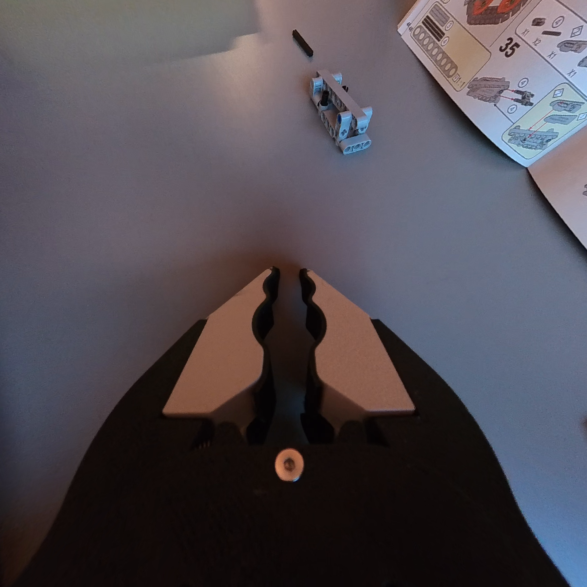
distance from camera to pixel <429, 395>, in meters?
0.068 m
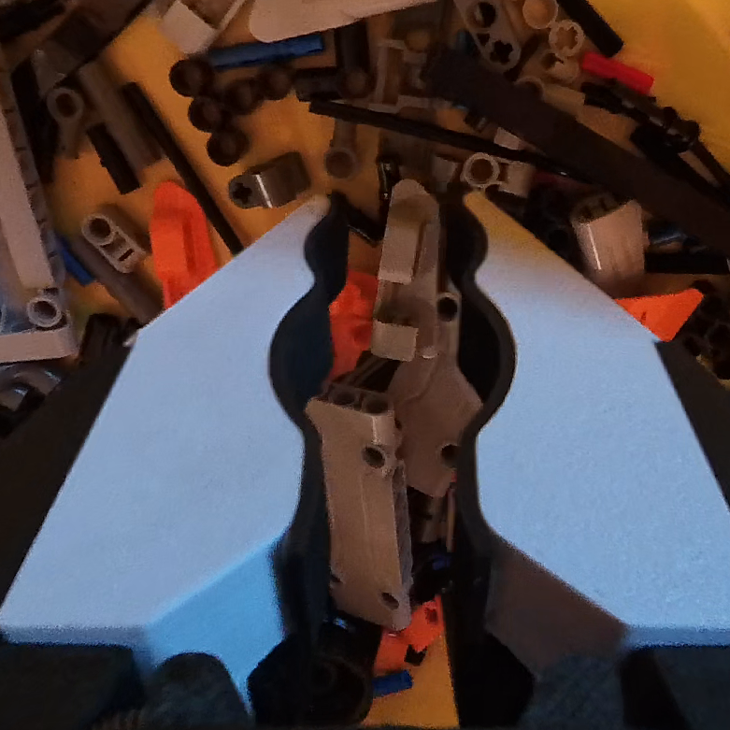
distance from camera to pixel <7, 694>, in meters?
0.065 m
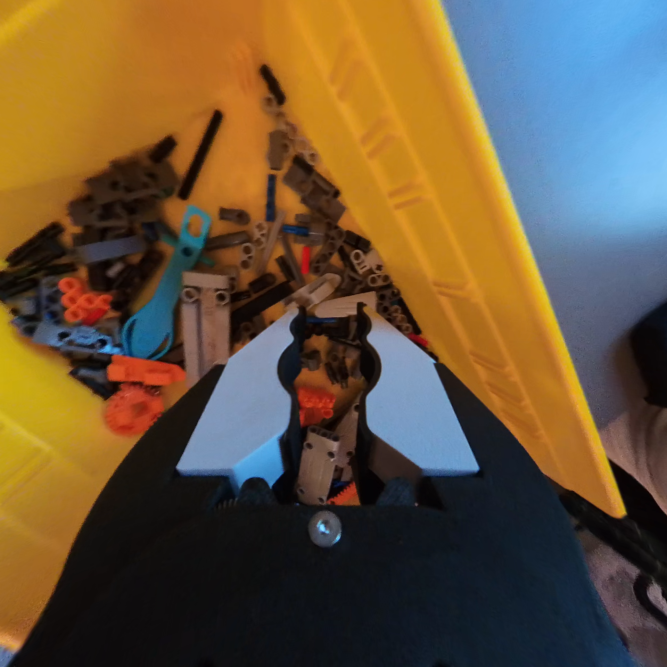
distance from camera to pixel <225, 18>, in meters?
0.104 m
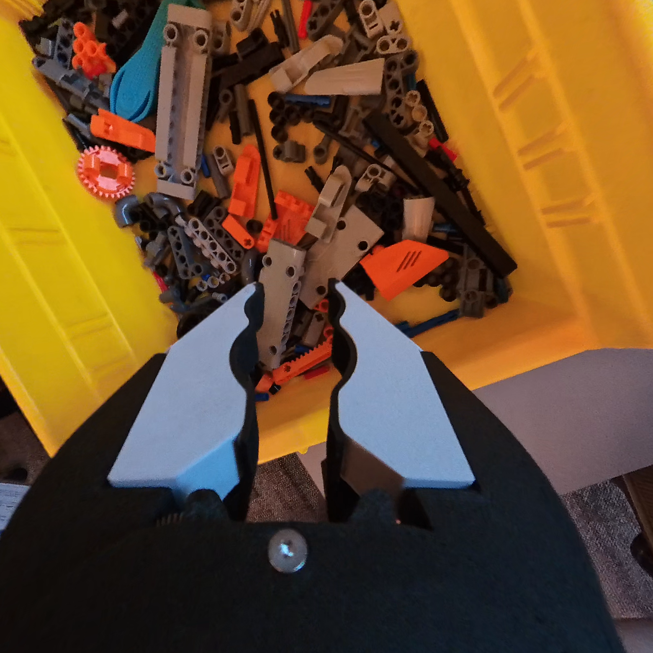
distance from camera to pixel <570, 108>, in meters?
0.102 m
